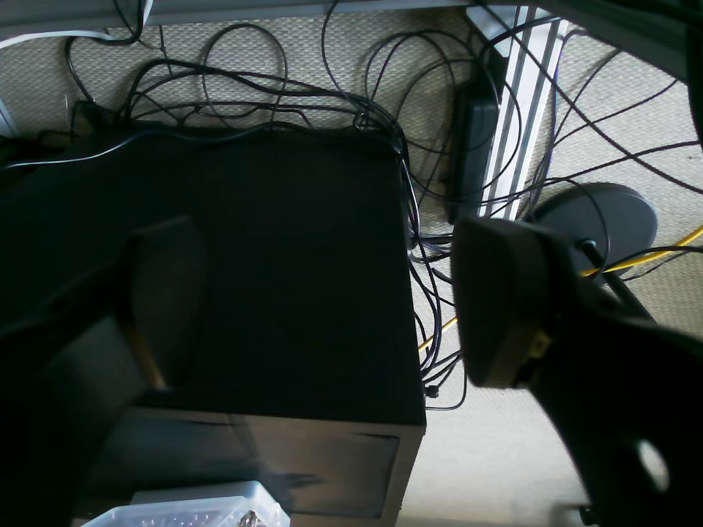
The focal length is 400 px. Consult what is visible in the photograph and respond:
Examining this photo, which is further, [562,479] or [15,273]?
[562,479]

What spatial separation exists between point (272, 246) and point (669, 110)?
1.952ft

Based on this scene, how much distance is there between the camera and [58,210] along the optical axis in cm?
42.8

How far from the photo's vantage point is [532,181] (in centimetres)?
64.2

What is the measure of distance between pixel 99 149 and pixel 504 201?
597 millimetres

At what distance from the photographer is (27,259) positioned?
1.203 ft

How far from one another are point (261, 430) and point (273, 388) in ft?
0.097

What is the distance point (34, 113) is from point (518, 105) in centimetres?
76.4

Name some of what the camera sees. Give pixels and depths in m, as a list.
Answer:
- black computer case [274, 257]: 0.376 m

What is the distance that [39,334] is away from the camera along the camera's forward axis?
6.3 cm

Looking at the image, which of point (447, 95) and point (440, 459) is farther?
point (440, 459)

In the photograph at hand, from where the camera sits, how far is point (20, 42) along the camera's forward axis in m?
0.554

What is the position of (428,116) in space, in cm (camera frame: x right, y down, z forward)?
(11.5, -22.2, 60.3)

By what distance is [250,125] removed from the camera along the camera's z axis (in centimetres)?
62.9

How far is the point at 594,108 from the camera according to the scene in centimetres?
58.0

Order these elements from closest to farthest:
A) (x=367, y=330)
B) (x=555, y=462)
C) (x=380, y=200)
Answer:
(x=367, y=330) < (x=380, y=200) < (x=555, y=462)

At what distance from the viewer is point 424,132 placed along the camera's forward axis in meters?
0.617

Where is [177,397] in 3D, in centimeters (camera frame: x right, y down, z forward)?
(-11.7, 9.0, 26.3)
